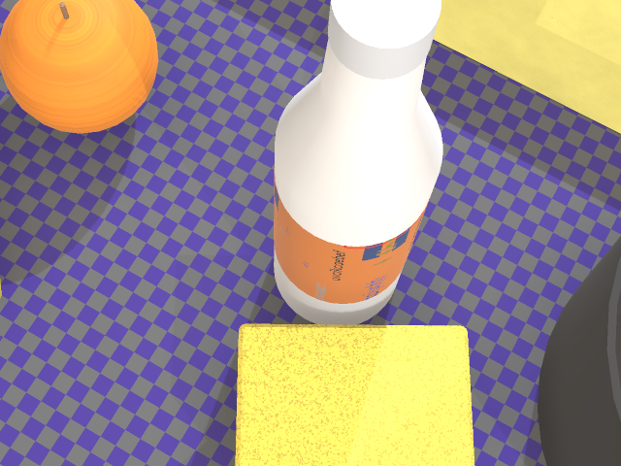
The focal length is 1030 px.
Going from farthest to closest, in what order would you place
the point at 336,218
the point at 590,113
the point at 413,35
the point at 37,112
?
the point at 590,113, the point at 37,112, the point at 336,218, the point at 413,35

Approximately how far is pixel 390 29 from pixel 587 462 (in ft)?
0.700

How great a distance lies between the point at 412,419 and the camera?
0.438 metres

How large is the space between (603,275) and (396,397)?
4.00 inches

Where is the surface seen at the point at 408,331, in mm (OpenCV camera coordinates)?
(43, 43, 451)

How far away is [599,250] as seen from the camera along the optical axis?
0.503 m

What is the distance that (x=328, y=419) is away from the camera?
43.7cm

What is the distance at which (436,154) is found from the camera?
0.357 metres

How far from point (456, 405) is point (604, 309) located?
8.9cm

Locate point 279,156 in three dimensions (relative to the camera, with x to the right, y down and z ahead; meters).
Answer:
(-0.011, -0.027, 0.360)

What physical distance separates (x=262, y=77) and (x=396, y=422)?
0.195 metres

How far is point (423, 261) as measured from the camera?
0.498m

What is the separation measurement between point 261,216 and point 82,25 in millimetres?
122

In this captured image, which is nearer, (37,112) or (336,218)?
(336,218)

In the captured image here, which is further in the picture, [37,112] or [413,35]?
[37,112]

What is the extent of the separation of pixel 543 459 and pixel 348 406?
0.098 m

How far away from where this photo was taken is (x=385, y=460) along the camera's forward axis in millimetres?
432

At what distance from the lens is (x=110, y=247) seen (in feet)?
1.625

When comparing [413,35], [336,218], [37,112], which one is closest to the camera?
[413,35]

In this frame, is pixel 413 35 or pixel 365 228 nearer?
pixel 413 35

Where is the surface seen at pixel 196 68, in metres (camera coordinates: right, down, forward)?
(-0.059, -0.085, 0.530)

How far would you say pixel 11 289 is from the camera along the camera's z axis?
486mm

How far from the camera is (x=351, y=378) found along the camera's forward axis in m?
0.443
